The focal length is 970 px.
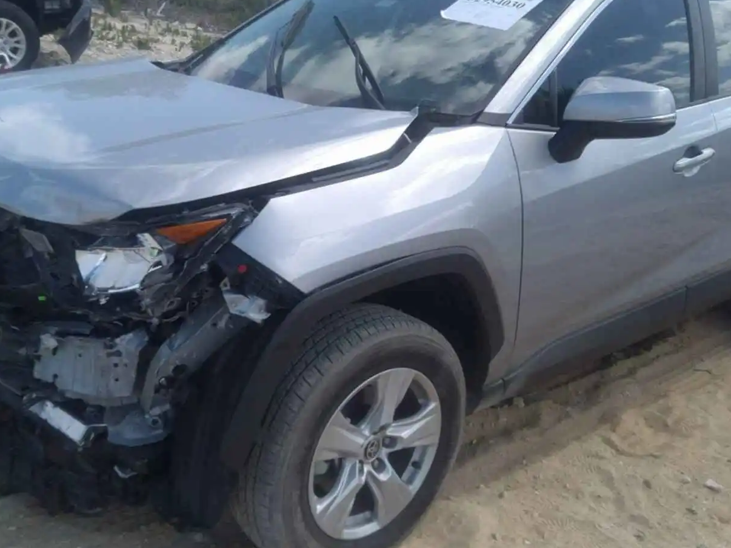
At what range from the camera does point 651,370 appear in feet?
15.1

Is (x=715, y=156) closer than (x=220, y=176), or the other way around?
(x=220, y=176)

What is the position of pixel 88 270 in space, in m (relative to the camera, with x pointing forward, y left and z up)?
(2.51, 0.72, 0.01)

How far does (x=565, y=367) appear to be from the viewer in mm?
3612

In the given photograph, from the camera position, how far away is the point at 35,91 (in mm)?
3351

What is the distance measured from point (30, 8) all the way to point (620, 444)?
7.93 metres

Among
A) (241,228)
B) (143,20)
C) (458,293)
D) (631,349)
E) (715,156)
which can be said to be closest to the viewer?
(241,228)

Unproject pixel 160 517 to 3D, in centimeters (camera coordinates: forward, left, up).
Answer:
(286, 60, -71)

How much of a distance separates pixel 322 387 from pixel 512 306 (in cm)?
82

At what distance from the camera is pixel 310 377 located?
264 centimetres

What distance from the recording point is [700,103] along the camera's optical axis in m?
3.80

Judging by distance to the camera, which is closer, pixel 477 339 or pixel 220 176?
pixel 220 176

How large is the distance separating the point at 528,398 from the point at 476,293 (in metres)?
1.33

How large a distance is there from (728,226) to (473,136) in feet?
5.22

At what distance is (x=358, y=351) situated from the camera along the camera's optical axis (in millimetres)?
2703

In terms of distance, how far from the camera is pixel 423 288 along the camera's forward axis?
3.04 meters

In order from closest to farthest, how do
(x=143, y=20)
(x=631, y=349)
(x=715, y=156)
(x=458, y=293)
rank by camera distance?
(x=458, y=293) → (x=715, y=156) → (x=631, y=349) → (x=143, y=20)

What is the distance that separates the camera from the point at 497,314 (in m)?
3.12

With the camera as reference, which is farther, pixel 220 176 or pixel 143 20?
pixel 143 20

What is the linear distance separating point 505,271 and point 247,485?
1.05 m

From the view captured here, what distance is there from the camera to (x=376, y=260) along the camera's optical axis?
2700 millimetres

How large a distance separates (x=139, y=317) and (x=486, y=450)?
1780 millimetres

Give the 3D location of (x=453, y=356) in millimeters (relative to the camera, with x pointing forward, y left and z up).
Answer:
(3032, -274, -255)
